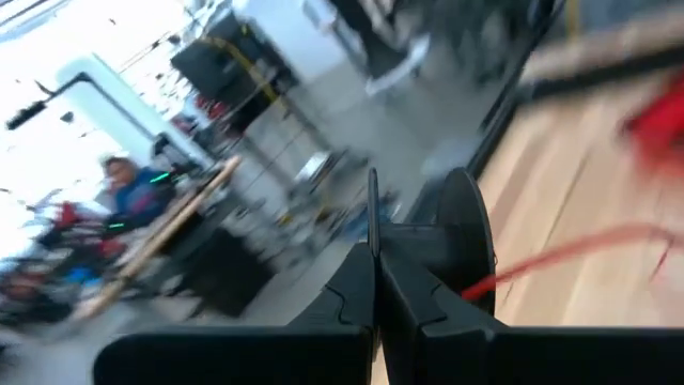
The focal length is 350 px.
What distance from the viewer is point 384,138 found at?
290.4 centimetres

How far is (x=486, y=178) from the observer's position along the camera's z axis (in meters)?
0.53

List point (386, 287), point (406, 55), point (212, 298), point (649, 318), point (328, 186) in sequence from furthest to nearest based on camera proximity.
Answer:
point (328, 186)
point (212, 298)
point (406, 55)
point (649, 318)
point (386, 287)

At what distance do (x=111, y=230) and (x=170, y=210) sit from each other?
0.76 meters

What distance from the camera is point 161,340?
3.4 cm

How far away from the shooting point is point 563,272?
1.140ft

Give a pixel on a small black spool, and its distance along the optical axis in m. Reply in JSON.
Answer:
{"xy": [464, 246], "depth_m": 0.124}

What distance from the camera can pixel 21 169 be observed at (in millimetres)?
2728

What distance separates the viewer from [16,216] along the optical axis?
274.6 cm

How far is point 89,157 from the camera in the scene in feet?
9.50

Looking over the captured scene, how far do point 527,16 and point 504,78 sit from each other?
64.6cm

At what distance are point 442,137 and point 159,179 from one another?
2084mm

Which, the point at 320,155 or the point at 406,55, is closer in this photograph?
the point at 406,55

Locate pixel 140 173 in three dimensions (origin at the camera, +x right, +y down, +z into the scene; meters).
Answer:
(-1.687, -0.183, 2.841)

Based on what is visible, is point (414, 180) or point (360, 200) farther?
point (360, 200)

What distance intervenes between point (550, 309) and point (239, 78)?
249.6 centimetres

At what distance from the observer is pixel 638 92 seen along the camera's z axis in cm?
45.1

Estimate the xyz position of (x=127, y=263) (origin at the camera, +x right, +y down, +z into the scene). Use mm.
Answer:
(-1274, 397, 2017)
